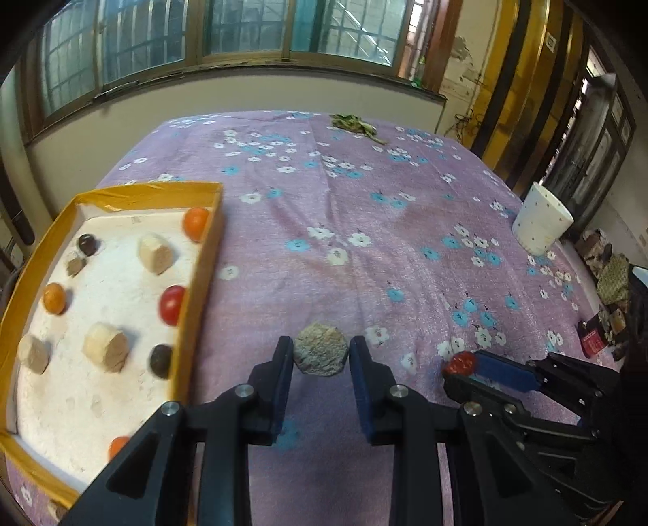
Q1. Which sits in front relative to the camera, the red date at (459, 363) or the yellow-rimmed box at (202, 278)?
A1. The red date, by the look of it.

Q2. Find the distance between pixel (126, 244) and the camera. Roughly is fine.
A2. Around 212 millimeters.

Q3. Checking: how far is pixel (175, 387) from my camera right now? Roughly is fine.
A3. Roughly 115 millimeters.

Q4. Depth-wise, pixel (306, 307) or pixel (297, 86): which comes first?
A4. Pixel (306, 307) is nearer the lens.

